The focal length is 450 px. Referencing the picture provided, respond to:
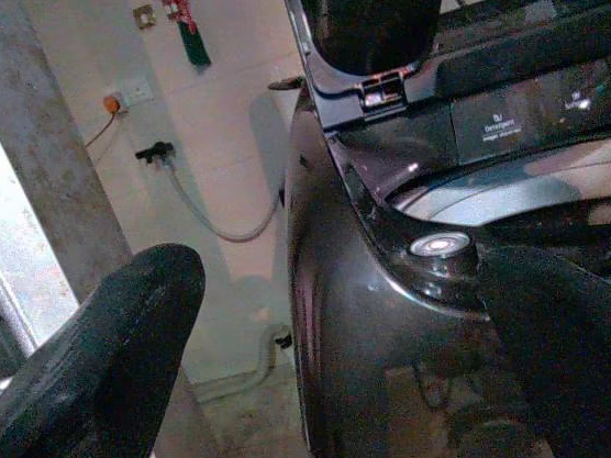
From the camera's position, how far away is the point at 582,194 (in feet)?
1.652

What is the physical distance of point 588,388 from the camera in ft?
0.230

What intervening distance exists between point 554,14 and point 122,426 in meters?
0.530

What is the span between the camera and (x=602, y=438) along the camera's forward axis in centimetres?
6.8

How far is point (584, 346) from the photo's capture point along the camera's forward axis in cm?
7.1

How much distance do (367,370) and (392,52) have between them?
0.358 m

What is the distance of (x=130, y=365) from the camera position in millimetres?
68

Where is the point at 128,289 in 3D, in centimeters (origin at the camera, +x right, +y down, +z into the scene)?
(-3.0, 1.0, 7.5)

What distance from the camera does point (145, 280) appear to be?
7.8cm

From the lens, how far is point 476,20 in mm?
468

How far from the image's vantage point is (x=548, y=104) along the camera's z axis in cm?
45.7

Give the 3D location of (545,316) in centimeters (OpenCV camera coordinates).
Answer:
(4.4, 1.6, 8.1)

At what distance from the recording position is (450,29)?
1.521 ft

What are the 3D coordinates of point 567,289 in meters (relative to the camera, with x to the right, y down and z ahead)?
(0.045, 0.010, 0.076)

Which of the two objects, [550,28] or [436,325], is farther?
[550,28]

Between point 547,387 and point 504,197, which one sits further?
point 504,197

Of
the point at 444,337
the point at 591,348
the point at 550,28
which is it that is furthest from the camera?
the point at 550,28

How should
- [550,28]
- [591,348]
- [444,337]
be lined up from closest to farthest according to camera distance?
[591,348], [444,337], [550,28]

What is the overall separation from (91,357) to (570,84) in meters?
0.520

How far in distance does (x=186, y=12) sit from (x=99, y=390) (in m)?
1.312

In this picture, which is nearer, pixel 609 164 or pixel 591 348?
pixel 591 348

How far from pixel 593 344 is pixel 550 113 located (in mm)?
467

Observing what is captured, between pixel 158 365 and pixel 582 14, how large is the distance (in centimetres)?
52.1
